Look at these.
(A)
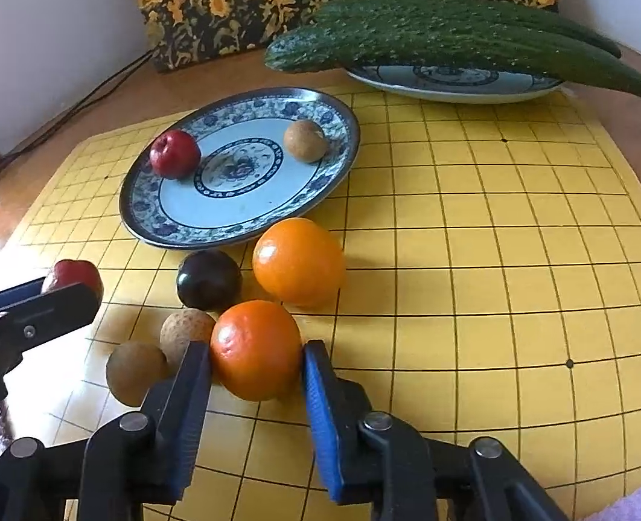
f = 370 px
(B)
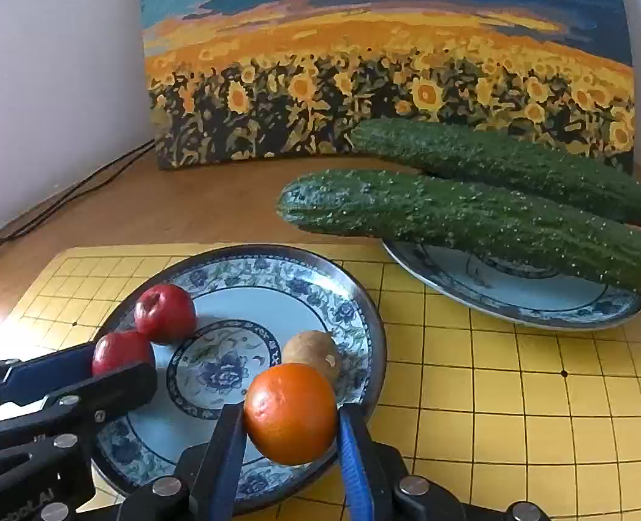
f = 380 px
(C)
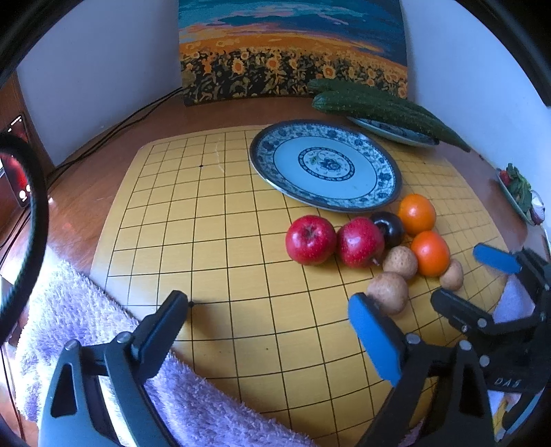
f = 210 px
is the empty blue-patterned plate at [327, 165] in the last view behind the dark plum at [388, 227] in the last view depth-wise Yep.
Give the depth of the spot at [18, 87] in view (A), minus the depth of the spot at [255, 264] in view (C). 0.227 m.
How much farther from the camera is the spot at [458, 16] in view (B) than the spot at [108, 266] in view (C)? 0.139 m.
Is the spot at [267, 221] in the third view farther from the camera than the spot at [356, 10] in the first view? Nope.
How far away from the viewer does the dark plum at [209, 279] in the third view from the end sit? 0.139 m.
